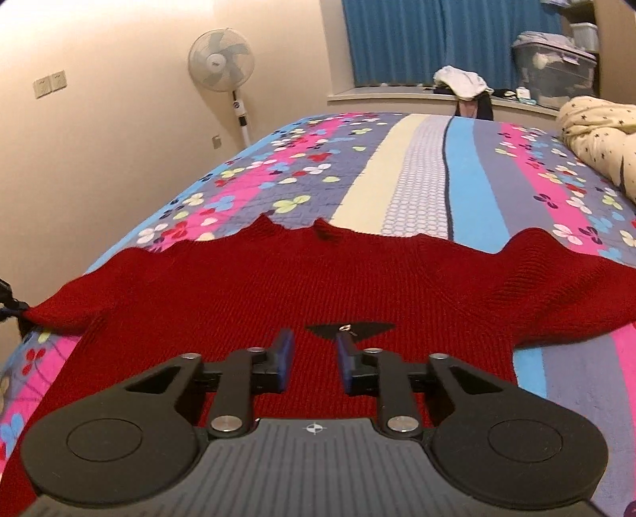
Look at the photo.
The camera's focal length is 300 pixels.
- Give me the depth of the point at (x=84, y=371). In centimetres, please. Return JSON.
- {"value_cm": 25.6}
- From the camera's viewpoint, is the point at (x=278, y=85) closer in than the point at (x=157, y=54)? Return JSON.
- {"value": false}
- Please tell me the depth of the point at (x=324, y=323) as seen from the camera. In centimetres, please. Return JSON.
- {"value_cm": 30.0}
